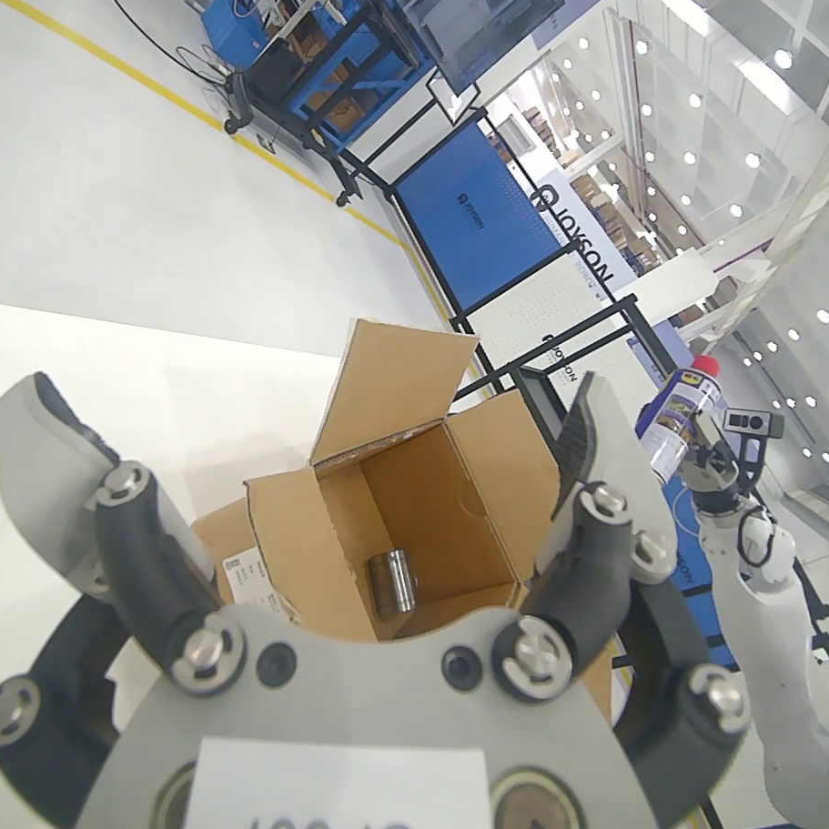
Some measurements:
Before the grasp: does the cylinder fit within a 2 cm grip aperture?
(1) Yes
(2) No
2
Measure the cylinder seen at (393, 581) to the box seen at (469, 453), straight line.
(1) 11.5 cm
(2) 18.9 cm
(3) 6.9 cm
2
